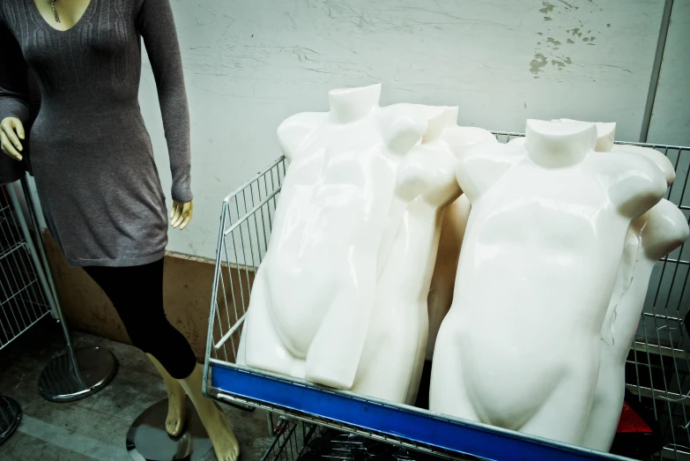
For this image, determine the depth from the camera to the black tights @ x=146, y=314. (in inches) 74.7 in from the camera.
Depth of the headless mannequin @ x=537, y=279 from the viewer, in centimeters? I'd say 137.5 cm.
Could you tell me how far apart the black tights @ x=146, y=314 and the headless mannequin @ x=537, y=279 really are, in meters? I get 1.094 m.
